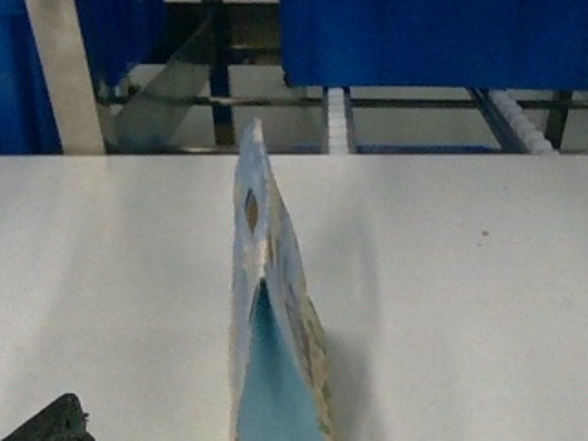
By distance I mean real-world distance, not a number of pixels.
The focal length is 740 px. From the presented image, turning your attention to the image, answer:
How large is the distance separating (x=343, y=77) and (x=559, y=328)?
62.6 cm

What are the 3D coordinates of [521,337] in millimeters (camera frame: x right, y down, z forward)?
(146, 76, 463)

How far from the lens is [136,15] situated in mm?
1102

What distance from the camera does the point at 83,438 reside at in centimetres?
10.3

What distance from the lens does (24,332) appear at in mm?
484

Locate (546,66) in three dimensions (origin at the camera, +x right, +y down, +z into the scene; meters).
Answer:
(0.346, -0.211, 1.000)

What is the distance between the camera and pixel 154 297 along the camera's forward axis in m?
0.507

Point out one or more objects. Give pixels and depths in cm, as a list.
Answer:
- bag (277, 352): 31.4 cm

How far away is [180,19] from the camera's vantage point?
4.207ft

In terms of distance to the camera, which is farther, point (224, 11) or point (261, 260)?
point (224, 11)

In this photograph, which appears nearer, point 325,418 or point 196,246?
point 325,418

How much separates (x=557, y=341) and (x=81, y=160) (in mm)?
417

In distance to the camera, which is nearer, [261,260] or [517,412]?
[261,260]

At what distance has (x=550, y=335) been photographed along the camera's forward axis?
0.464m

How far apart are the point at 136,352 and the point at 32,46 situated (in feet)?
1.237

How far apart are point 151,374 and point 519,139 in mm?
579

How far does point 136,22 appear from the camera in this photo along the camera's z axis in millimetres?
1104

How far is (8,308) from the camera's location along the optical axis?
1.649 feet
